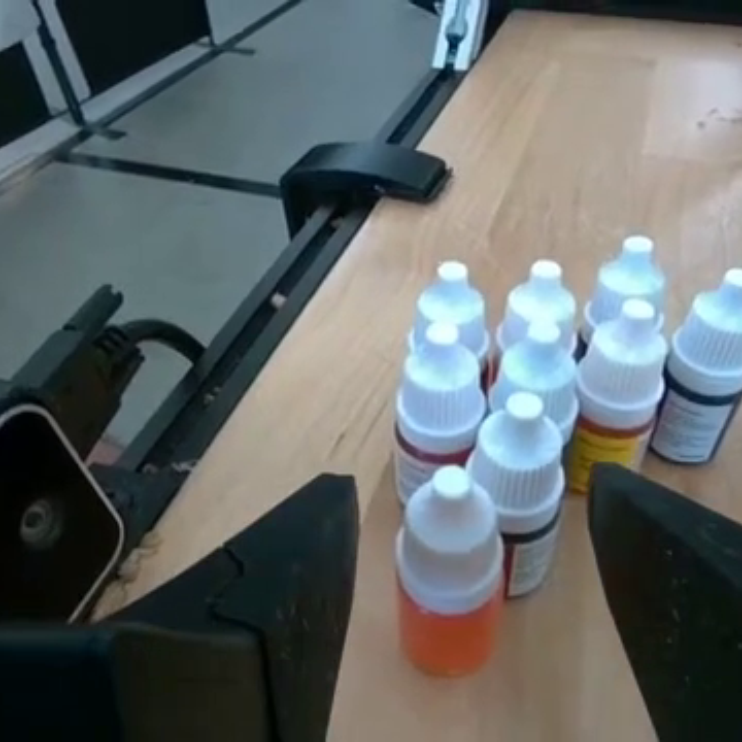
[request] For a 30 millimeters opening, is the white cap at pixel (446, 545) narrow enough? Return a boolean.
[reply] True
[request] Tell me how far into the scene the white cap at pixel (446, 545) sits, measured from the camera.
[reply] 0.100 meters from the camera.
